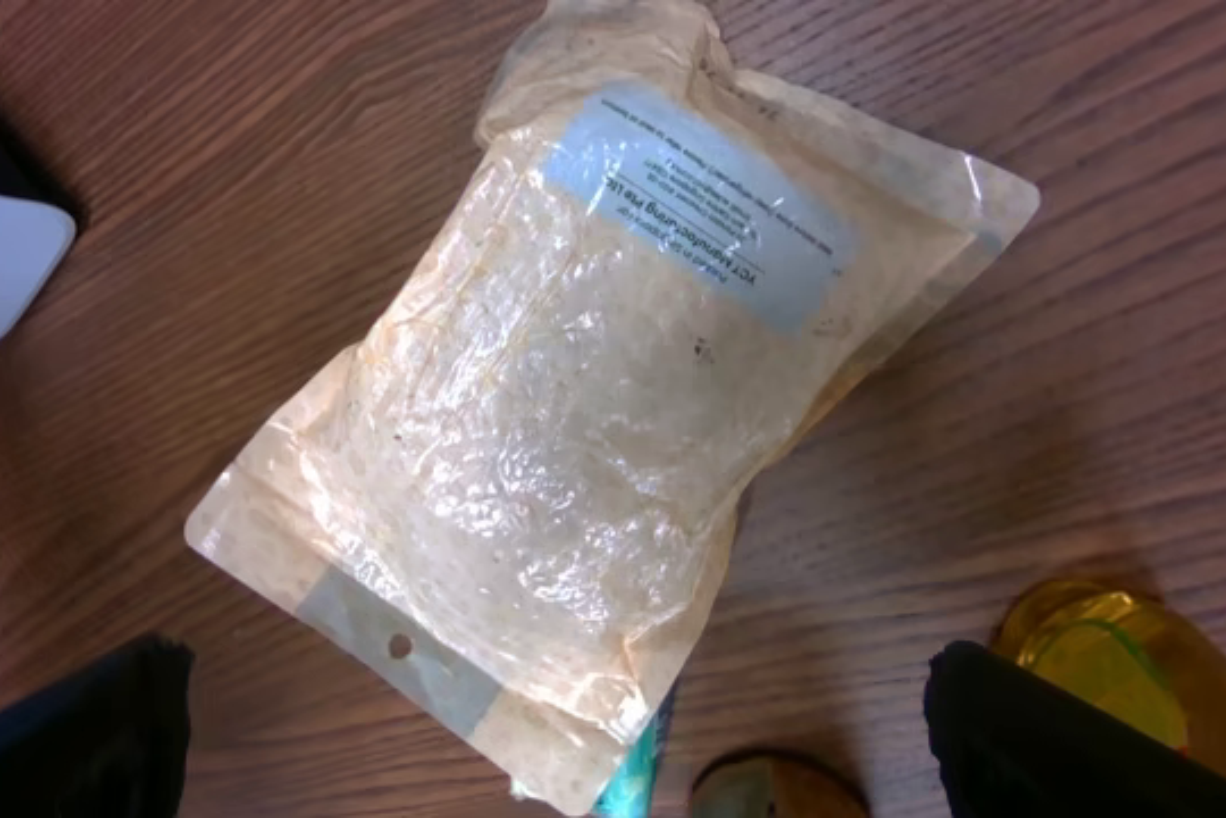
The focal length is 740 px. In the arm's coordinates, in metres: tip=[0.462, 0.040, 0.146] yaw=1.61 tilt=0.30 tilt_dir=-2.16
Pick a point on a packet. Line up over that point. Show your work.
Packet: pixel (711, 237)
Spot straight below the gripper: (679, 435)
Error right in the picture ≈ 0.006 m
Error up in the picture ≈ 0.053 m
Picture right, in the arm's axes = (cos(yaw), sin(yaw)) = (cos(1.61), sin(1.61)) = (-0.039, 0.999)
Picture up, in the arm's axes = (-sin(yaw), cos(yaw)) = (-0.999, -0.039)
Move = error right × picture right + error up × picture up = 0.006 × (-0.039, 0.999) + 0.053 × (-0.999, -0.039) = (-0.053, 0.004) m
Goal = tip + move = (0.462, 0.040) + (-0.053, 0.004) = (0.409, 0.044) m
Distance to move = √((-0.053)² + 0.004²) = 0.053 m
Lined up before moving (within 0.02 m)? 0.053 ≥ 0.02, so no
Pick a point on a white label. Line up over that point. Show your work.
White label: pixel (661, 173)
Spot straight below the gripper: (679, 435)
Error right in the picture ≈ -0.007 m
Error up in the picture ≈ 0.068 m
Picture right, in the arm's axes = (cos(yaw), sin(yaw)) = (cos(1.61), sin(1.61)) = (-0.039, 0.999)
Picture up, in the arm's axes = (-sin(yaw), cos(yaw)) = (-0.999, -0.039)
Move = error right × picture right + error up × picture up = -0.007 × (-0.039, 0.999) + 0.068 × (-0.999, -0.039) = (-0.068, -0.010) m
Goal = tip + move = (0.462, 0.040) + (-0.068, -0.010) = (0.394, 0.030) m
Distance to move = √((-0.068)² + (-0.010)²) = 0.069 m
Lined up before moving (within 0.02 m)? 0.069 ≥ 0.02, so no
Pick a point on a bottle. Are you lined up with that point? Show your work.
Bottle: pixel (1099, 639)
Spot straight below the gripper: (679, 435)
Error right in the picture ≈ 0.112 m
Error up in the picture ≈ -0.050 m
Picture right, in the arm's axes = (cos(yaw), sin(yaw)) = (cos(1.61), sin(1.61)) = (-0.039, 0.999)
Picture up, in the arm's axes = (-sin(yaw), cos(yaw)) = (-0.999, -0.039)
Move = error right × picture right + error up × picture up = 0.112 × (-0.039, 0.999) + (-0.050) × (-0.999, -0.039) = (0.046, 0.114) m
Goal = tip + move = (0.462, 0.040) + (0.046, 0.114) = (0.508, 0.154) m
Distance to move = √(0.046² + 0.114²) = 0.123 m
Lined up (within 0.02 m)? 0.123 ≥ 0.02, so no
